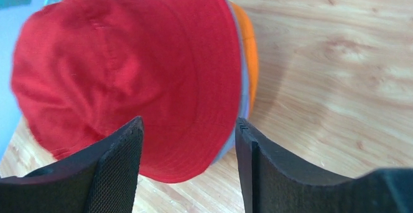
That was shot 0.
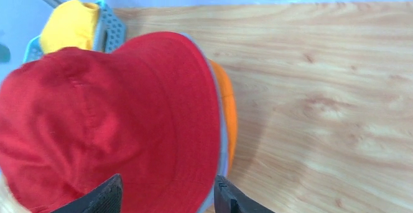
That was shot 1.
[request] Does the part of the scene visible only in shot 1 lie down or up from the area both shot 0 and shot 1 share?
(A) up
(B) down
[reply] A
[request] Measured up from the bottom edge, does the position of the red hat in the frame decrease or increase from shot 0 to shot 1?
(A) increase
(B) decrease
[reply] B
